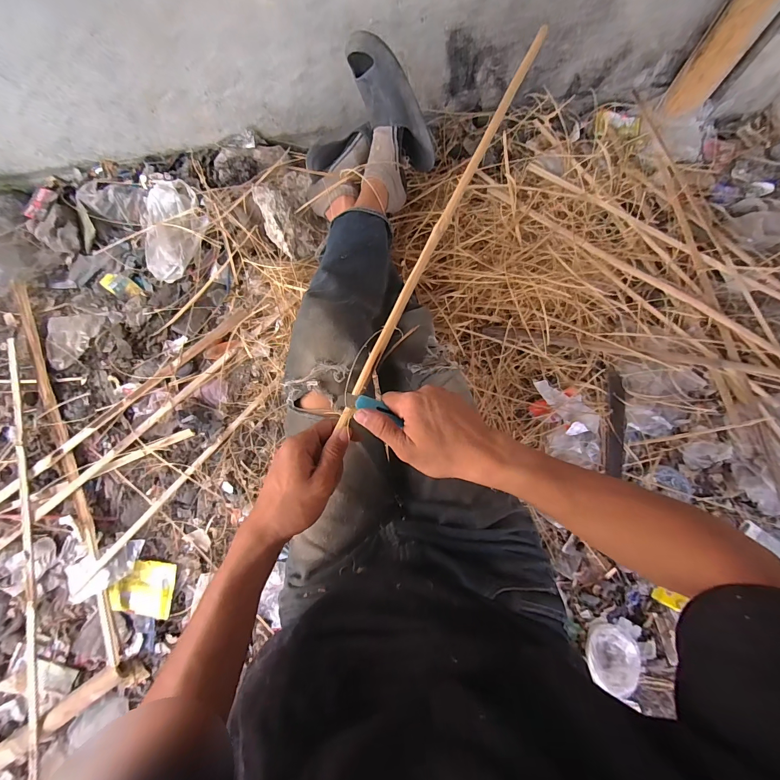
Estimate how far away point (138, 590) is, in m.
0.732
